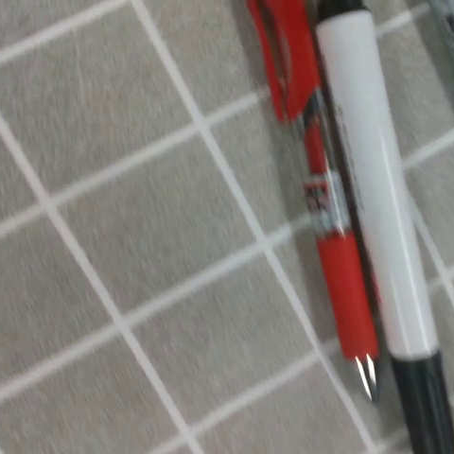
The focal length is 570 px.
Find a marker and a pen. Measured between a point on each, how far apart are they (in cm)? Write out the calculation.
Marker: pixel (373, 189), depth ~ 16.5 cm
Pen: pixel (327, 202), depth ~ 16.8 cm
Gap across the image ~ 1.3 cm
Depth gap = 16.8 - 16.5 = 0.3 cm
Total distance = sqrt(gap across the image**2 + depth gap**2) = sqrt(1.3**2 + 0.3**2) = 1.3 cm
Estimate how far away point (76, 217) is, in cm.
16.1
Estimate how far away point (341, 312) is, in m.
0.172
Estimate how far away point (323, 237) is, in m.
0.169
